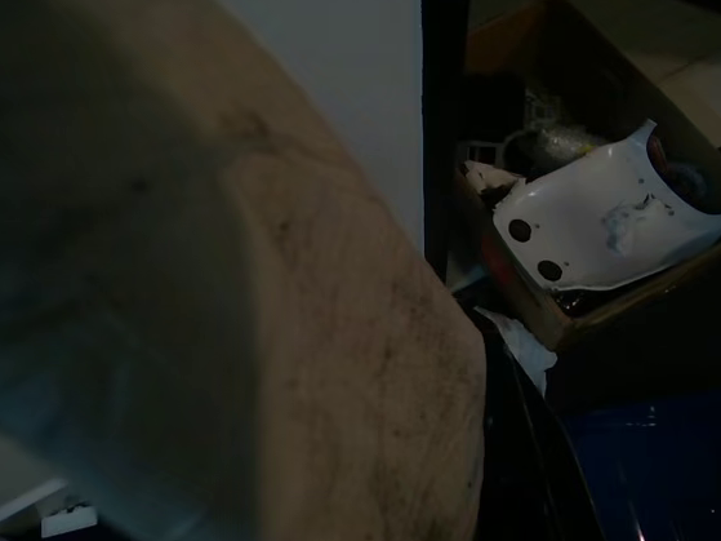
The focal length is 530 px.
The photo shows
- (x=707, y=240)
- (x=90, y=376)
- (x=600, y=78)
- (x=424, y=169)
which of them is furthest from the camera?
(x=600, y=78)

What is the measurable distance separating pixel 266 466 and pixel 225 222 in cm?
3.3

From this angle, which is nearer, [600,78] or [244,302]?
[244,302]

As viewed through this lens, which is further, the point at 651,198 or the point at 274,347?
the point at 651,198

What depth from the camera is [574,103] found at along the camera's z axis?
2.925ft

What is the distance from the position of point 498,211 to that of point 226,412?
0.64m

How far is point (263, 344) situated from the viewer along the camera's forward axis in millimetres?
71

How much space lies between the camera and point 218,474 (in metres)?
0.07

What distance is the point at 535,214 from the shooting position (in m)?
0.69

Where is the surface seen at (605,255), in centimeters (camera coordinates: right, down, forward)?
(32.6, -2.1, 67.9)

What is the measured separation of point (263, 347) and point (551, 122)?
0.94 m

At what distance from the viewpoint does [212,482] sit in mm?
67

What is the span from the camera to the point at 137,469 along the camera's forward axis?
66mm

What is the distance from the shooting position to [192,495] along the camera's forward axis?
0.07m

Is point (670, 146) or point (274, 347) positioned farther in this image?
point (670, 146)

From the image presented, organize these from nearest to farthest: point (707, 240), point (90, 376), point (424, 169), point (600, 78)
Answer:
1. point (90, 376)
2. point (424, 169)
3. point (707, 240)
4. point (600, 78)

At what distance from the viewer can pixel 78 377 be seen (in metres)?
0.07

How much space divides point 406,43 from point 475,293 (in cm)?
56.5

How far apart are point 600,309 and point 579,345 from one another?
0.17 metres

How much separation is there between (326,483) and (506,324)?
728 millimetres

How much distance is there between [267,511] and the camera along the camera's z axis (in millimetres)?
67

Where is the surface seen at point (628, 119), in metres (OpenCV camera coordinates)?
(0.413, -0.232, 0.781)

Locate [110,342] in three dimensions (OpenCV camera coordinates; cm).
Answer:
(-3.2, 0.9, 6.9)
